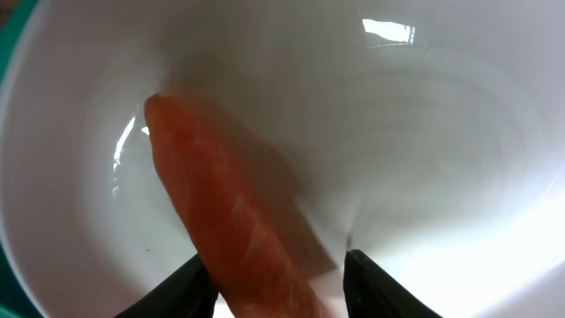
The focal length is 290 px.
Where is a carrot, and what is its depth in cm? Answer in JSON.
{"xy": [261, 283], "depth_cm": 7.4}
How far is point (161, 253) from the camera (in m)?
0.093
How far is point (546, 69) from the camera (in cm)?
8.0
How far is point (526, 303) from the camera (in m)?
0.131
